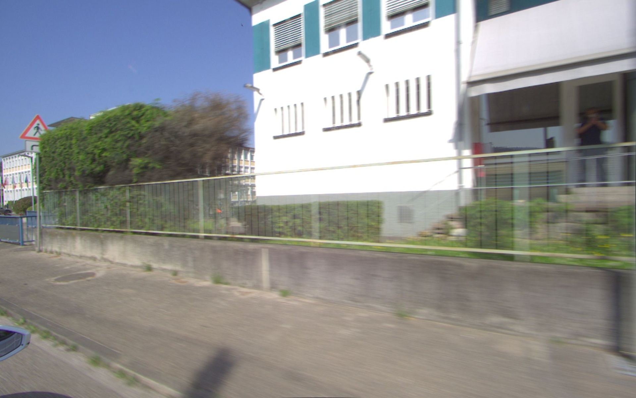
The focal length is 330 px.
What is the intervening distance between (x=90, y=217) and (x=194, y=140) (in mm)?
4478

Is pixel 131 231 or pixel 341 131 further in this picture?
pixel 341 131

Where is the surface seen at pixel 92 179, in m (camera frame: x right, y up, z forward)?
(-5.59, 0.62, 8.07)

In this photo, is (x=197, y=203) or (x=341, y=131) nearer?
(x=197, y=203)

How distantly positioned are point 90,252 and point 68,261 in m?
0.62

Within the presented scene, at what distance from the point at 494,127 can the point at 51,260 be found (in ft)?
52.3

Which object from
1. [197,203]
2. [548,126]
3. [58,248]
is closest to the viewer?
[197,203]

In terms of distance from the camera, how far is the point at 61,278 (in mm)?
6447

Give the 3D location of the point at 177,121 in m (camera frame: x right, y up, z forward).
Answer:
(-2.74, 1.57, 6.34)

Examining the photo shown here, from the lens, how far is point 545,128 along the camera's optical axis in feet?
57.5

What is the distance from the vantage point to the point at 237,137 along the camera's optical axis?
6.31 metres

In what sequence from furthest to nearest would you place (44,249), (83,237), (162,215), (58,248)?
(44,249) → (58,248) → (83,237) → (162,215)

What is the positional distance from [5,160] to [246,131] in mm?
93517

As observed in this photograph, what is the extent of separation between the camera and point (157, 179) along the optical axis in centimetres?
665

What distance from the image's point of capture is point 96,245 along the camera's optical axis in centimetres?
790

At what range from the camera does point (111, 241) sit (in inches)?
295

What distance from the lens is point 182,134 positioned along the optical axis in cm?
617

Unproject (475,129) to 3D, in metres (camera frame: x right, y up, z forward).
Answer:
(4.25, 1.95, 8.79)

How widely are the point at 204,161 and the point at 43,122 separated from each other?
7.24 metres

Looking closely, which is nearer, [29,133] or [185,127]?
[185,127]

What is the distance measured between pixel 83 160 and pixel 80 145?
1.21ft

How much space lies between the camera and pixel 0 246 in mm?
11320

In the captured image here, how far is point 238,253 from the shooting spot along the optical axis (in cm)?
524
